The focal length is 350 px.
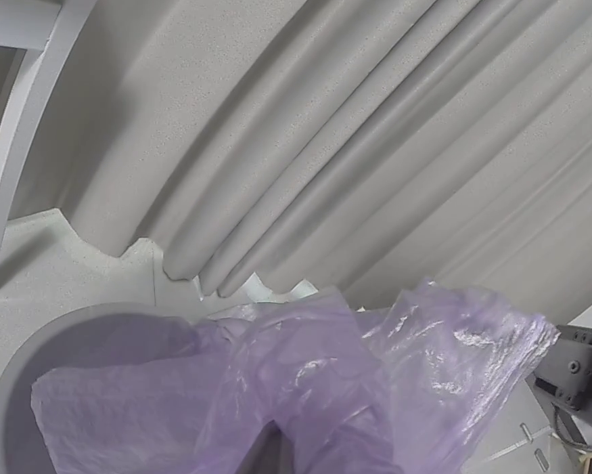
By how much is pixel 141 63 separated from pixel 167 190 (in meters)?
0.22

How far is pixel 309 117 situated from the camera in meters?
0.48

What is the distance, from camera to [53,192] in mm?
505

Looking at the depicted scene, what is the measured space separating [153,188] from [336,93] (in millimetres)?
296

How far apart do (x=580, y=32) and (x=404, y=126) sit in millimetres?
401

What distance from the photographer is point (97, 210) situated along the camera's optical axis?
0.50 metres

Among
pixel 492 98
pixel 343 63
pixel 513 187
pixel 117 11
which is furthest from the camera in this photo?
pixel 513 187

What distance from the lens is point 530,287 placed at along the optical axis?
1.22m

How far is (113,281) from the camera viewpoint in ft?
1.89

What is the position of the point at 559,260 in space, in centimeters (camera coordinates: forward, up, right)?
(113.8, -8.8, 100.1)

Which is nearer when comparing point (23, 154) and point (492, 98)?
point (23, 154)

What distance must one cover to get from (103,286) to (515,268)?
1.17 m

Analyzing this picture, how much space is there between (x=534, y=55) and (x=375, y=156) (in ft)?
1.13

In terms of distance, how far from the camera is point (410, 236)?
74.8 cm

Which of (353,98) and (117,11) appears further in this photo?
(353,98)

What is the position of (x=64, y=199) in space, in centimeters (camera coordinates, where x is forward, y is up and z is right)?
(50.4, 6.1, -37.5)

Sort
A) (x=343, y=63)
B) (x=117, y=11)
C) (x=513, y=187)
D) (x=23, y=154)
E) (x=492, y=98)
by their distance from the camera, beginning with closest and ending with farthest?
(x=23, y=154) → (x=117, y=11) → (x=343, y=63) → (x=492, y=98) → (x=513, y=187)

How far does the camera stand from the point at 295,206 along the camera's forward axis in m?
0.56

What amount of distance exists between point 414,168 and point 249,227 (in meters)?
0.32

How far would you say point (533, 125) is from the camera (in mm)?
602

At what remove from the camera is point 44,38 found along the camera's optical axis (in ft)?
0.70

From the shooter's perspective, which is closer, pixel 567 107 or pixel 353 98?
pixel 353 98

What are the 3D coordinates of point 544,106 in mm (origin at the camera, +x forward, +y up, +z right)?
(585, 260, 496)
